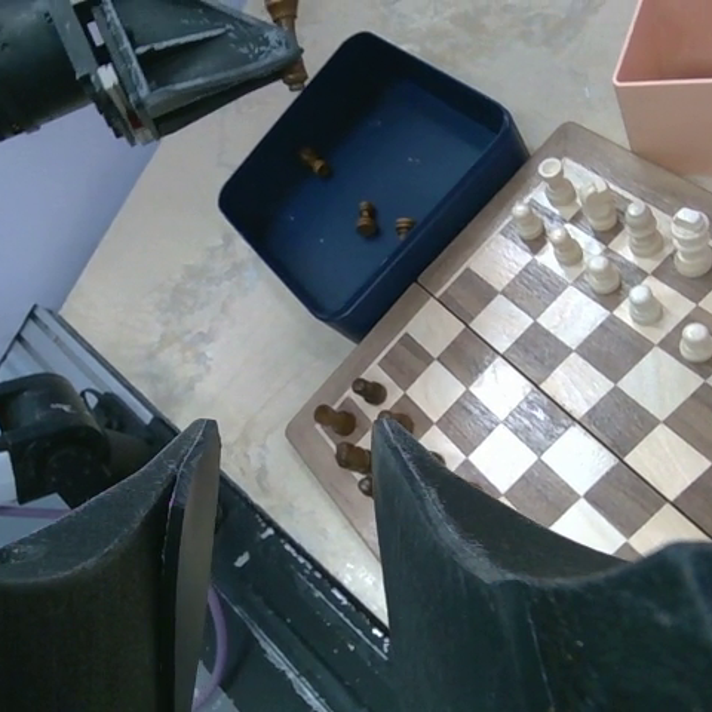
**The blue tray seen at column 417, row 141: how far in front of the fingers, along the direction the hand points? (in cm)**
37.5 cm

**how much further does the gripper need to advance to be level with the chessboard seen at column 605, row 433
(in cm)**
10.7 cm

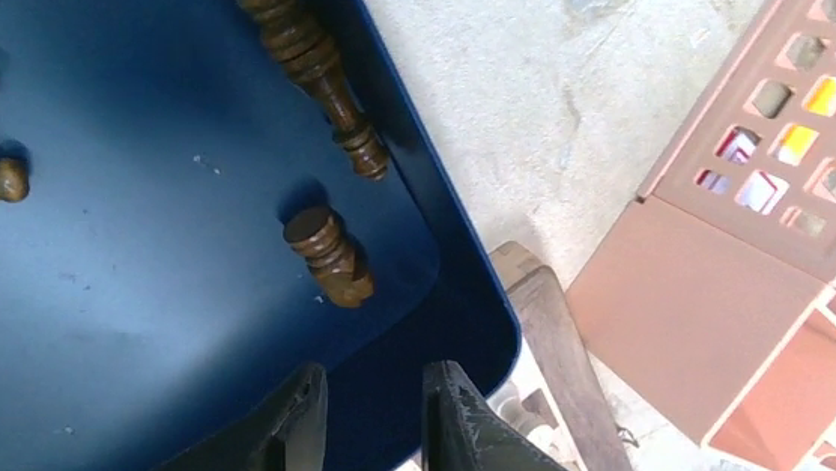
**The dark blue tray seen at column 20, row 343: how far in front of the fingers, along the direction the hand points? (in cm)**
3.0 cm

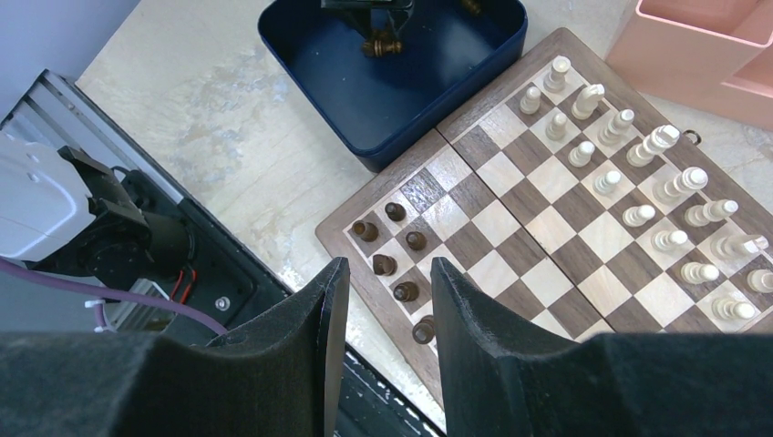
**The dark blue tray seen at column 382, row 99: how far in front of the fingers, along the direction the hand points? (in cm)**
25.8 cm

